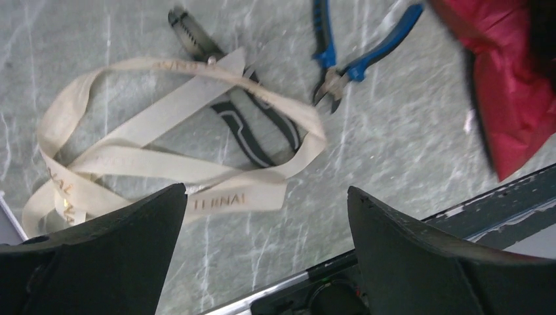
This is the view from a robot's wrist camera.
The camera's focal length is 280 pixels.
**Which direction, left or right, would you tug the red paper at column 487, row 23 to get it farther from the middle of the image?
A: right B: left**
A

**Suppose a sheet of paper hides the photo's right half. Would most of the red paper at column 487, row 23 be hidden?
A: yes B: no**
A

